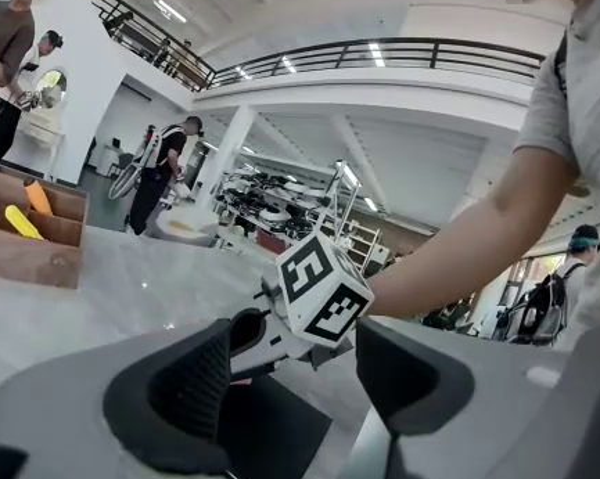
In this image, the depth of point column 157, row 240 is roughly 0.6 meters.
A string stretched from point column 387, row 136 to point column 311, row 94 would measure 1.3 meters.
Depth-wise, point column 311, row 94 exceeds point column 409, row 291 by 2.0 meters.
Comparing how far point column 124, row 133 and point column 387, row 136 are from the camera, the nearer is point column 387, row 136.
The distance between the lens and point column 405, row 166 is 3.3 meters.
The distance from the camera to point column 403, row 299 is 0.2 meters.
